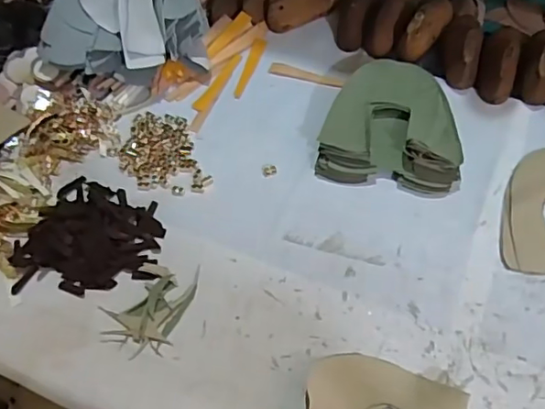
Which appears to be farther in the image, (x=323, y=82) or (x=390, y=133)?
(x=323, y=82)

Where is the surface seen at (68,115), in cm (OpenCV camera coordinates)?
(-28.7, -12.5, 75.6)

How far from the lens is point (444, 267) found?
0.621m

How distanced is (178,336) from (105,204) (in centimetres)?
18.4

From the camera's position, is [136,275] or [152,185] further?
[152,185]

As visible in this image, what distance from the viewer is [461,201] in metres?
0.664

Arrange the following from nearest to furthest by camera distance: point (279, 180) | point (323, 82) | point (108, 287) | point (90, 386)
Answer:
point (90, 386), point (108, 287), point (279, 180), point (323, 82)

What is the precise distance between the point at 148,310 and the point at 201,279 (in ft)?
0.220

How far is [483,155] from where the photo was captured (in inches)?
27.28

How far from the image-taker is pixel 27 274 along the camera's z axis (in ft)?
2.096

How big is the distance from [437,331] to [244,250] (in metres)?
0.231

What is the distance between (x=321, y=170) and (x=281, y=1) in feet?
0.961

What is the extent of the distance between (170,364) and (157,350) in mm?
22

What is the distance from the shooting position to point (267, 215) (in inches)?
26.30

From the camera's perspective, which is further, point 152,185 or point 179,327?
point 152,185

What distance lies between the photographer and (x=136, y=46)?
2.372 feet

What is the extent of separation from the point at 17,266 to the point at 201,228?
0.723 feet

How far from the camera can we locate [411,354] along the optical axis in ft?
1.880

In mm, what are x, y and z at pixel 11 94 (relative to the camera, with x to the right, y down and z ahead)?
(-378, -159, 778)

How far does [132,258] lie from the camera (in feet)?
2.122

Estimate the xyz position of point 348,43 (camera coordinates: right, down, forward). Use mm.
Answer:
(113, -240, 805)

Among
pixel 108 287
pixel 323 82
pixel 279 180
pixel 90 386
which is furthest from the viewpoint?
pixel 323 82

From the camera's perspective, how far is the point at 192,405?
0.556 metres
